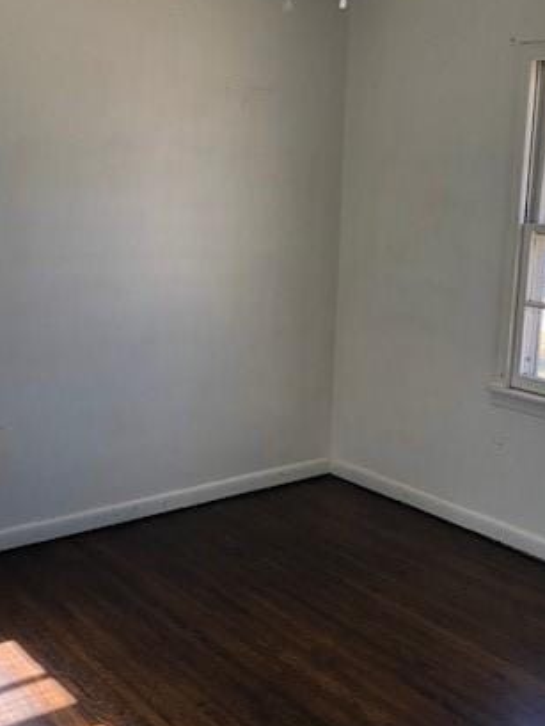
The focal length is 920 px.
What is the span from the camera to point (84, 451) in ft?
13.8

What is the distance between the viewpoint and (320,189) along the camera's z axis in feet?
15.8

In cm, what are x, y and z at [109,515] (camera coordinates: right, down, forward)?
(-77, 72, 432)

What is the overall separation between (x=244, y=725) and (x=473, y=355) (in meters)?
2.16

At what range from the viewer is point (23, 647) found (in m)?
3.23

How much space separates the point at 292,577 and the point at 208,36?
2454 mm

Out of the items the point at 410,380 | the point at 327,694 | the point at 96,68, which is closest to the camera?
the point at 327,694

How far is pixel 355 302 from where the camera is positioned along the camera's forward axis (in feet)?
16.1

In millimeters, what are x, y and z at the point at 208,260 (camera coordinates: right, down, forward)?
(-308, -495, 4442)

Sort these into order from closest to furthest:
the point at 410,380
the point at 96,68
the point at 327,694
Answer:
the point at 327,694 < the point at 96,68 < the point at 410,380

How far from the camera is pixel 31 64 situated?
3.75 metres

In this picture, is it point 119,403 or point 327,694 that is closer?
point 327,694

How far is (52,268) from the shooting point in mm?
3949

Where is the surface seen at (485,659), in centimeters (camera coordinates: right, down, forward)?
(75, 105, 326)

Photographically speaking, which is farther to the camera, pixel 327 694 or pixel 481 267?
pixel 481 267

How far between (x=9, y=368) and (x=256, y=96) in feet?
5.79

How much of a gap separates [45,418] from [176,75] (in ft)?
5.40

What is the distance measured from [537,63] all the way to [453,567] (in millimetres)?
2173

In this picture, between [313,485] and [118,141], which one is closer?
[118,141]

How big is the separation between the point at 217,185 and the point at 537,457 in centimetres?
193

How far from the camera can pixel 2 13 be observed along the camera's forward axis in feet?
12.0

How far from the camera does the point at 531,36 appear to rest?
3.90 m

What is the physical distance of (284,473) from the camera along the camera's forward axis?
4.96 metres
